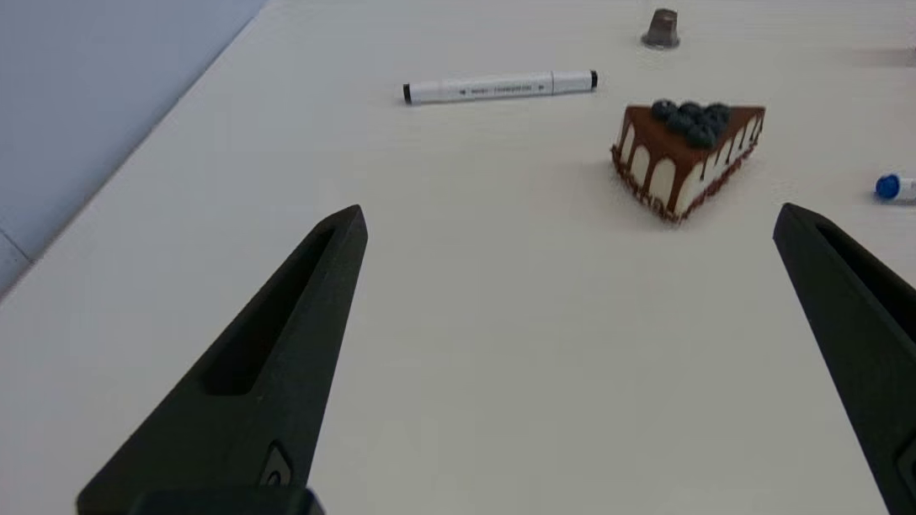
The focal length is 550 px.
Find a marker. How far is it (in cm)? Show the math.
Location: (556, 82)
Opposite edges: (403, 92), (597, 80)
Size in pixels = √((597 - 403)² + (92 - 80)²) = 194 px
True size ≈ 15.2 cm
Depth = focal length × true size / size in pixels = 550 × 15.2 / 194 = 43.1 cm
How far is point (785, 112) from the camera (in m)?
0.417
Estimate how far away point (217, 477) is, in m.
0.062
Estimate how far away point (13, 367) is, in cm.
25.5
